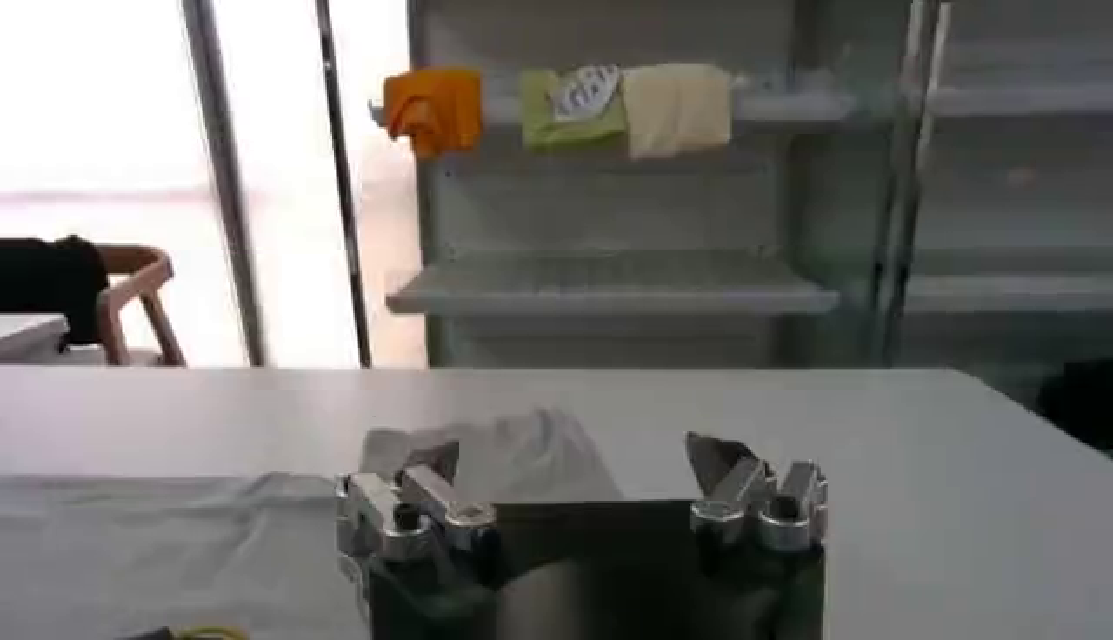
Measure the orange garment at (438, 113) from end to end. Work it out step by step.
True span ≈ 17.8 cm
Endpoints: (387, 116), (481, 111)
Span in the image = √((481 − 387)² + (116 − 111)²) = 94 px
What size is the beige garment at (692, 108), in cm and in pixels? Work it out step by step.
True span ≈ 18.7 cm
Endpoints: (626, 113), (730, 106)
Span in the image = √((730 − 626)² + (113 − 106)²) = 104 px
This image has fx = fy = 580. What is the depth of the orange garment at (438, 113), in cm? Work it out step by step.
Depth = focal length × true span ÷ span in the image = 580 × 17.8 ÷ 94 = 109.8 cm
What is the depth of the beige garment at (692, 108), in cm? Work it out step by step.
Depth = focal length × true span ÷ span in the image = 580 × 18.7 ÷ 104 = 104.3 cm
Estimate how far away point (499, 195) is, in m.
1.47
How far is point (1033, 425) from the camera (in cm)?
47.8
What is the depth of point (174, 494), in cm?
40.5
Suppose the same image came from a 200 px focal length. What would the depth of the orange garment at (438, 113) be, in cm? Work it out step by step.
Depth = focal length × true span ÷ span in the image = 200 × 17.8 ÷ 94 = 37.9 cm
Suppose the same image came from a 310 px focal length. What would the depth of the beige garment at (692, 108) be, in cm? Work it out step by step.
Depth = focal length × true span ÷ span in the image = 310 × 18.7 ÷ 104 = 55.7 cm
